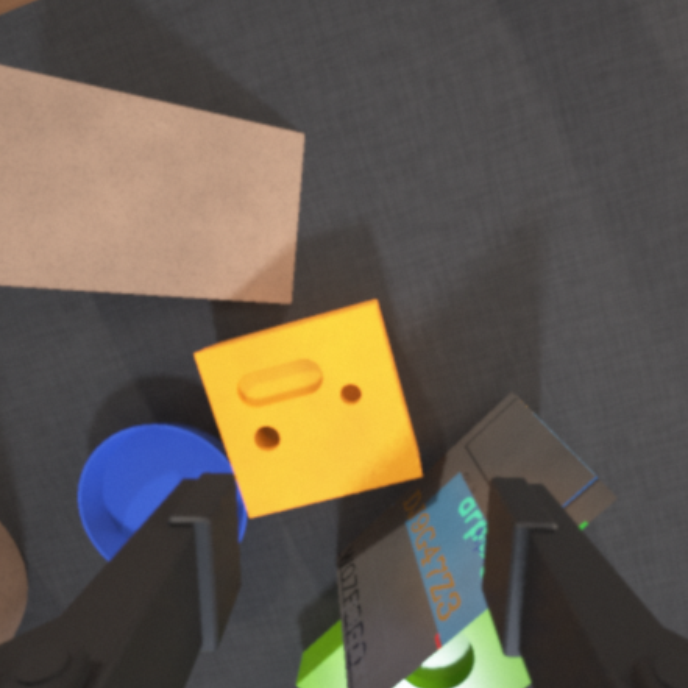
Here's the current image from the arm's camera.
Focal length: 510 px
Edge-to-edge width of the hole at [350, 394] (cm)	1.0 centimeters
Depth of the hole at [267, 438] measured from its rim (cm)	1.7 centimeters
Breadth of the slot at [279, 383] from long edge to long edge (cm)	1.7 centimeters
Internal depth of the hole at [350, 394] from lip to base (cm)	0.7 centimeters
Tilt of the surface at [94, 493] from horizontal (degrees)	75 degrees
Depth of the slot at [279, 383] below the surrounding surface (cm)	0.3 centimeters
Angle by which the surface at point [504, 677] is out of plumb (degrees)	90 degrees
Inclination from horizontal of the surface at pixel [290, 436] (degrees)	0 degrees
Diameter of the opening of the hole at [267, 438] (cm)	1.3 centimeters
